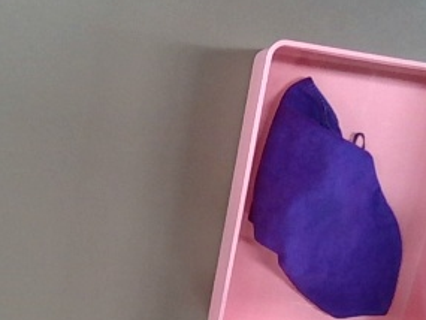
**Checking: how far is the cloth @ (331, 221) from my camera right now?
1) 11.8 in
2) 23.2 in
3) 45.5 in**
2)

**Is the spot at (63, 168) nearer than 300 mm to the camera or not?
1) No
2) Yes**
1)

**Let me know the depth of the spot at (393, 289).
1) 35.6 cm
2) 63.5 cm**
2)

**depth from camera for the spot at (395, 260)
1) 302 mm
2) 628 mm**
2)

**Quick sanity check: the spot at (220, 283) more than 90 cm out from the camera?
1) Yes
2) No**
2)

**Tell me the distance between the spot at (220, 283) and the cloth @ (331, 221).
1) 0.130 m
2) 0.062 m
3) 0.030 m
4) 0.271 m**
1)

